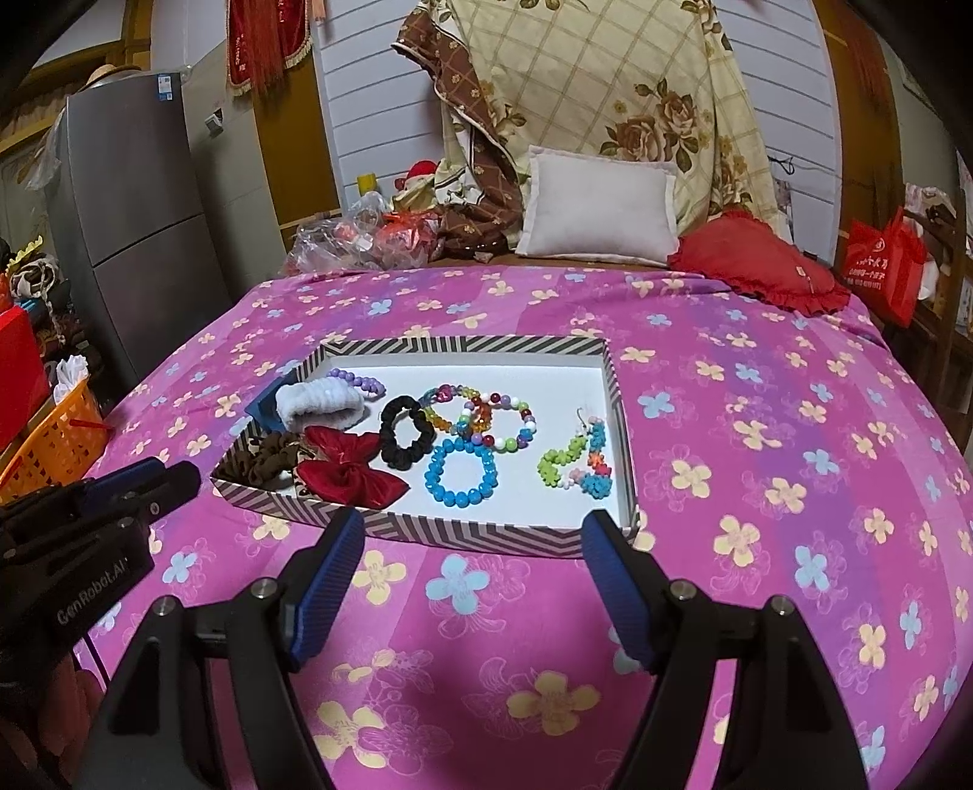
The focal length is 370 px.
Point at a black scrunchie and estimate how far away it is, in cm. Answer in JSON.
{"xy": [396, 456], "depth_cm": 29.3}
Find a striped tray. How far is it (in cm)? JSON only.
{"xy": [447, 533], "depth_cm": 21.7}
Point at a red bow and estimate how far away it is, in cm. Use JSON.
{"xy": [342, 478], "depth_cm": 25.8}
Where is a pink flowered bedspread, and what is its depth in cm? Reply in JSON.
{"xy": [772, 407], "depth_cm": 29.2}
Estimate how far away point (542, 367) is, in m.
0.383
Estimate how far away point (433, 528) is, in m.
0.217
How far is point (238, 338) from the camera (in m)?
0.614
